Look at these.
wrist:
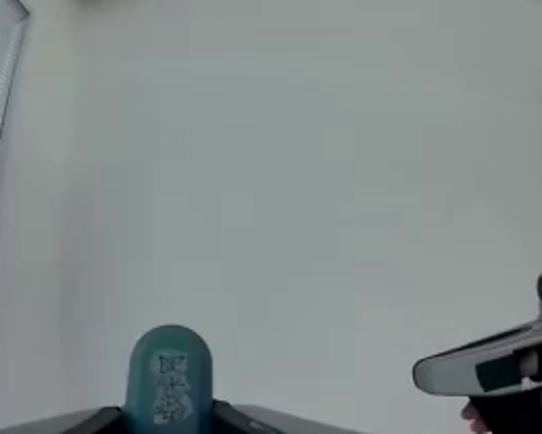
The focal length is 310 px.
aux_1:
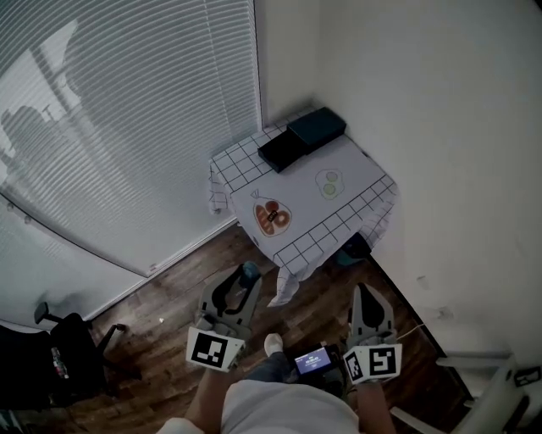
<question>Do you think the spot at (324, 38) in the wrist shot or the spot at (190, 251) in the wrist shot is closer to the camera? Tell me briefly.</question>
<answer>Closer: the spot at (190, 251) in the wrist shot</answer>
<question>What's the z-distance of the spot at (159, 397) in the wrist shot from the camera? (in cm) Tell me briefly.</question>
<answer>The depth is 8.7 centimetres.</answer>
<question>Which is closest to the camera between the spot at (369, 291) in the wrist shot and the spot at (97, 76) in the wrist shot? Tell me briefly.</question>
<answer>The closer one is the spot at (369, 291) in the wrist shot.</answer>
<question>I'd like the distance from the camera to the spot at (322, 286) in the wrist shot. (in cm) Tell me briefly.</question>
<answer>Its depth is about 80.8 centimetres.</answer>
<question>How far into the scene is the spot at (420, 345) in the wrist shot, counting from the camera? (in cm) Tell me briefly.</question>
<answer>I'd estimate 75.9 centimetres.</answer>
